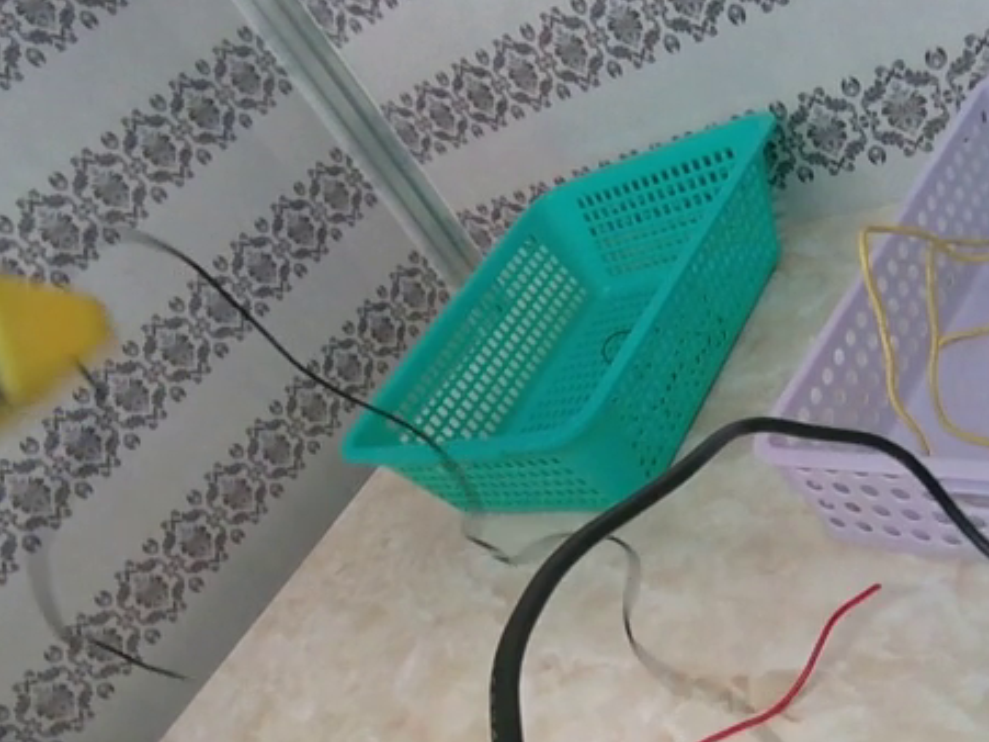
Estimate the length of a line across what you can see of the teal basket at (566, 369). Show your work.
True size: about 37.2 cm
Opposite edges: (458, 508), (773, 117)
Apparent size = sqrt((773 - 458)^2 + (508 - 117)^2) = 502 px
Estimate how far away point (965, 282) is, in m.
0.530
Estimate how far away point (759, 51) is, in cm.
62.6
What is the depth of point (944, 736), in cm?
35.5
